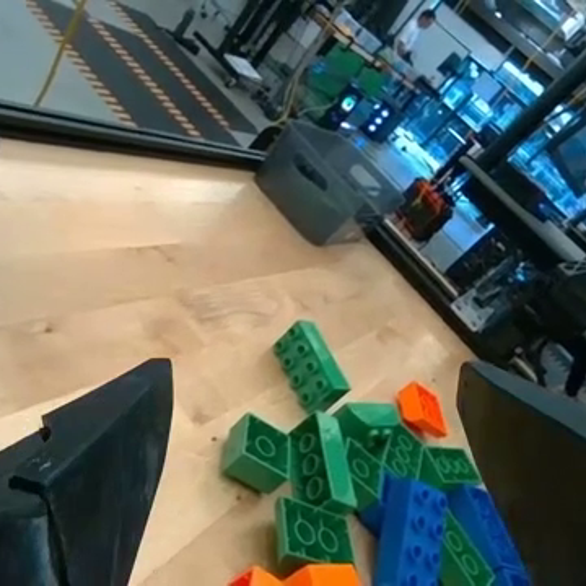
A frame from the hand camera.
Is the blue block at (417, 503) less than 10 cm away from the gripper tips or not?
No
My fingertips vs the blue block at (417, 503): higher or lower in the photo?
In the photo, the fingertips appear higher than the blue block at (417, 503).
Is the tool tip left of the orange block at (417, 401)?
Yes
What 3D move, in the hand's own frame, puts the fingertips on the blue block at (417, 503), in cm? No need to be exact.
The hand-frame displacement from the fingertips to the blue block at (417, 503) is 8 cm to the right, 17 cm down and 16 cm forward.
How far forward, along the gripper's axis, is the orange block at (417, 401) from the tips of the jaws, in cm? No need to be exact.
The orange block at (417, 401) is 31 cm ahead.
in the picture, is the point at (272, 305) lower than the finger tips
No.
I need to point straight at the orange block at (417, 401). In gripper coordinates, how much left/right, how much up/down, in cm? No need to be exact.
Go 12 cm to the right and 19 cm down.
